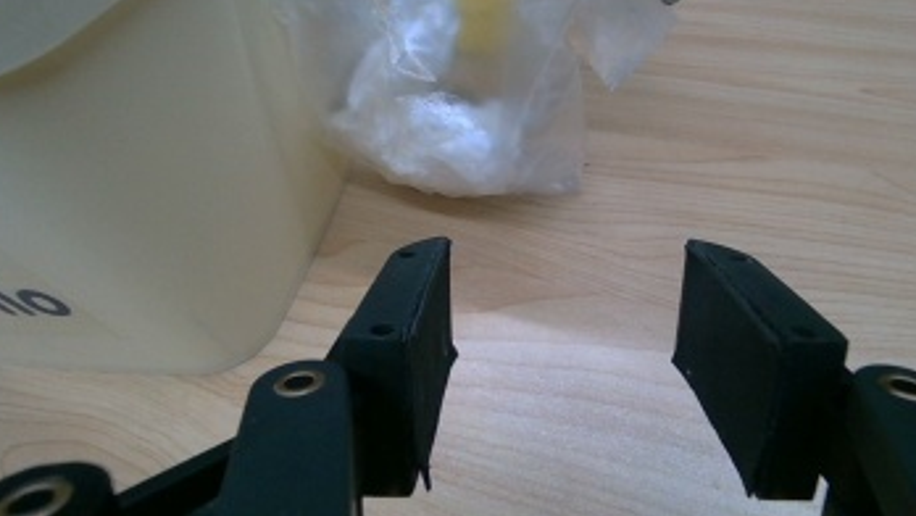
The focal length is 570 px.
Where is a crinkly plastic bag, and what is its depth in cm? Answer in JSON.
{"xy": [446, 22], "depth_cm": 20.4}
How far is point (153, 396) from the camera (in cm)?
21.9
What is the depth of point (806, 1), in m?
0.35
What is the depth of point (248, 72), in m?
0.20
